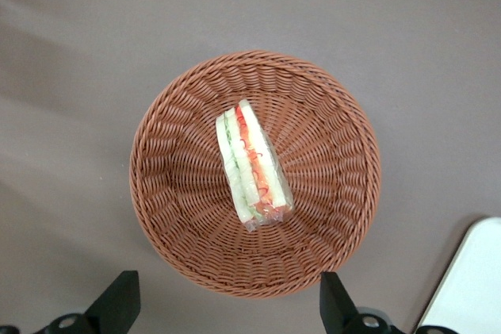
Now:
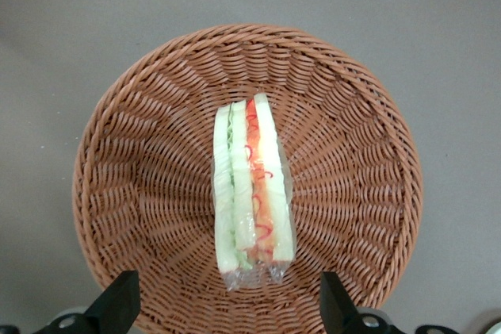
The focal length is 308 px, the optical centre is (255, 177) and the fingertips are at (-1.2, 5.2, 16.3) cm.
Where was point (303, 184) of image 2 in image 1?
[291, 156]
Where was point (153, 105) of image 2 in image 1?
[170, 128]
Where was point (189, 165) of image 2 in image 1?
[206, 164]
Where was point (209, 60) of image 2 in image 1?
[201, 87]
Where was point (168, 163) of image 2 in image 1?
[191, 166]
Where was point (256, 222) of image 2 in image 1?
[258, 187]
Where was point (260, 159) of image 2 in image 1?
[251, 146]
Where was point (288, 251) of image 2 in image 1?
[283, 199]
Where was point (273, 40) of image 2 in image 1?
[241, 62]
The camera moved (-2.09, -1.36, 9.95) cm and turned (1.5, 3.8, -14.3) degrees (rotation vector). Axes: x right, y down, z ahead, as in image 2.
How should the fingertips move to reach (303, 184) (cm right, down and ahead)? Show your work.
In image 1: (291, 156)
Lens distortion: small
Corrected for the turn = (291, 156) rotated by (-1.5, -3.8, 14.3) degrees = (274, 171)
Disparity in x = 274 - 303 = -29 px
Pixels from centre = 274 - 255 = 19 px
Depth = (focal length · move right - pixels from centre · move ahead) / disparity = (308 · (-2.09) - 19 · 9.95) / (-29) = (-643.72 - 189.05) / (-29) = -832.77 / (-29) = 28.7 cm
Right of the camera = (x - centre x) · depth / focal length = (303 - 255) · 28.7 / 308 = 4.5 cm
Down from the camera = (y - centre y) · depth / focal length = (184 - 177) · 28.7 / 308 = 0.7 cm
Offset = (right, down, depth) - fingertips = (4.5, 0.7, 28.7) - (-1.2, 5.2, 16.3) = (5.7, -4.5, 12.4) cm
Would closing now pinch that exact spot? no
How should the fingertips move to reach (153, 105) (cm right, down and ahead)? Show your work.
In image 1: (170, 128)
Lens distortion: small
Corrected for the turn = (170, 128) rotated by (-1.5, -3.8, 14.3) degrees = (162, 113)
Disparity in x = 162 - 153 = 9 px, too small to triangulate
Estimated depth ≈ 27.0 cm
Right of the camera = (x - centre x) · depth / focal length = (153 - 255) · 27.0 / 308 = -8.9 cm
Down from the camera = (y - centre y) · depth / focal length = (105 - 177) · 27.0 / 308 = -6.3 cm
Offset = (right, down, depth) - fingertips = (-8.9, -6.3, 27.0) - (-1.2, 5.2, 16.3) = (-7.7, -11.5, 10.7) cm
Would closing now pinch that exact spot? no
